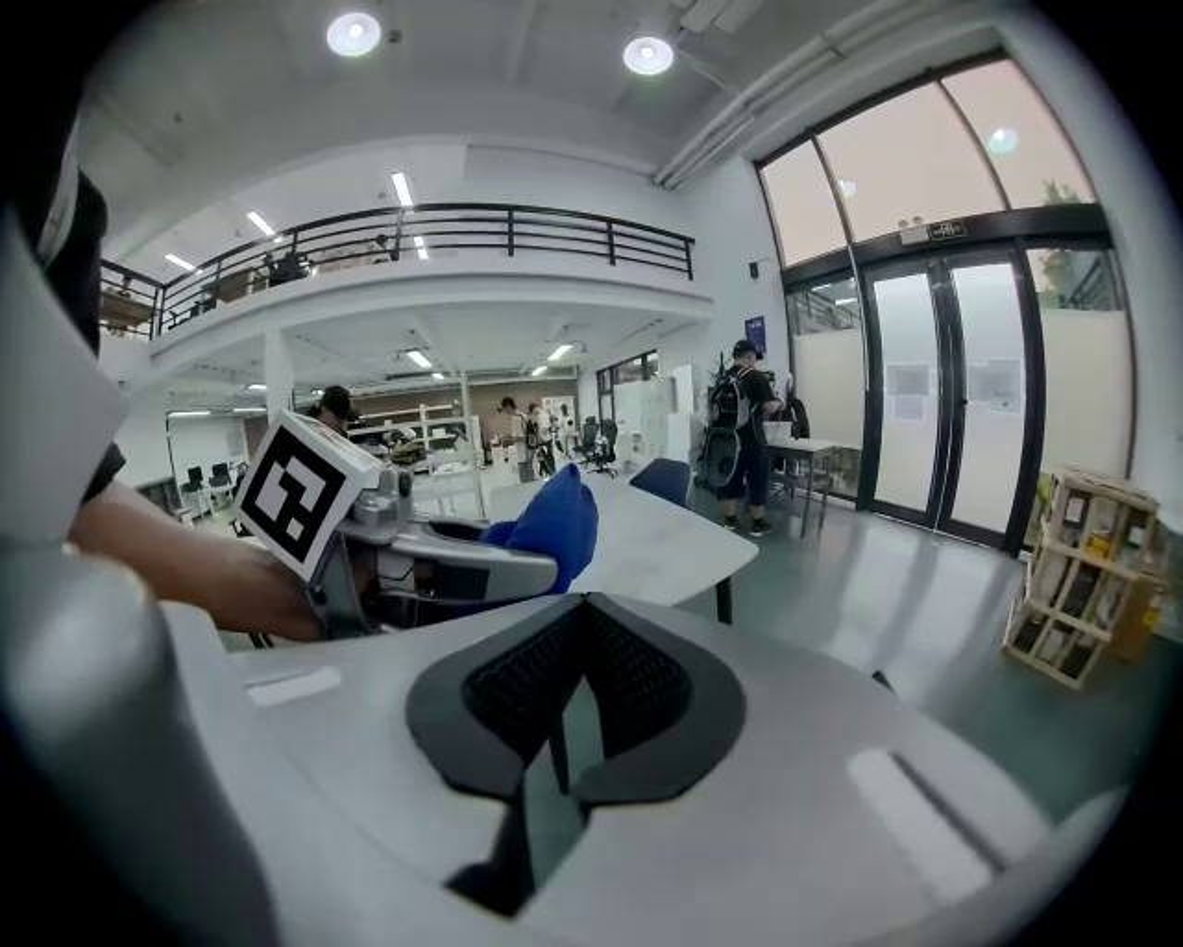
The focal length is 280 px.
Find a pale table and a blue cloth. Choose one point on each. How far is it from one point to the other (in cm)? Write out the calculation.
Pale table: at (657, 533), depth ≈ 82.4 cm
Blue cloth: at (548, 522), depth ≈ 17.4 cm
Offset across the image ≈ 29.3 cm
Depth offset = 82.4 - 17.4 = 65.0 cm
Distance = √(offset across the image² + depth offset²) = √(29.3² + 65.0²) = 71.3 cm
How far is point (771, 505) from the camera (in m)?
2.649
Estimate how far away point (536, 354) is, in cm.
503.1
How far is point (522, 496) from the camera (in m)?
1.320
